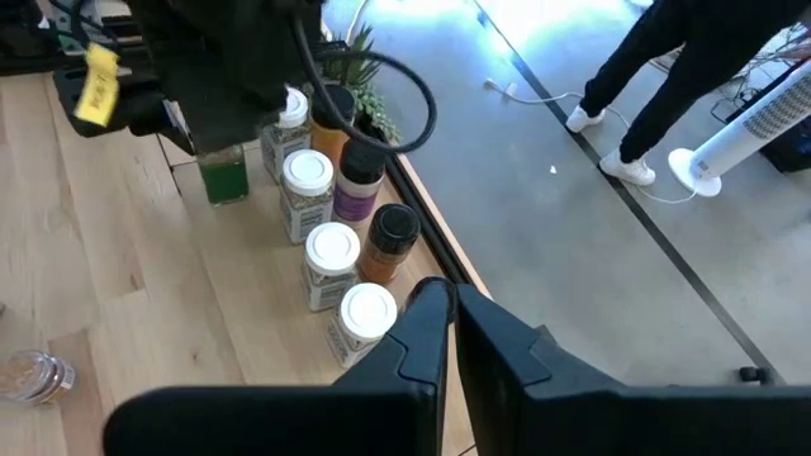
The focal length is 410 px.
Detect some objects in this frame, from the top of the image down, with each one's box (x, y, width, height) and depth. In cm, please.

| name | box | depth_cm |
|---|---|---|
| green potted plant | [323, 24, 79, 118] | 54.4 |
| white tower fan | [668, 62, 143, 136] | 201.1 |
| clear spice jar | [312, 84, 44, 84] | 43.3 |
| white shoe | [566, 105, 40, 28] | 195.5 |
| black-capped spice jar | [333, 139, 52, 88] | 38.9 |
| green spice jar | [198, 144, 50, 61] | 40.1 |
| clear spice jar | [280, 149, 53, 94] | 36.7 |
| white shoe | [599, 151, 57, 35] | 183.4 |
| black-capped spice jar | [359, 204, 62, 81] | 36.3 |
| clear spice jar | [303, 222, 57, 90] | 33.6 |
| white-capped spice jar | [327, 284, 71, 83] | 31.8 |
| clear spice jar | [0, 350, 75, 54] | 32.2 |

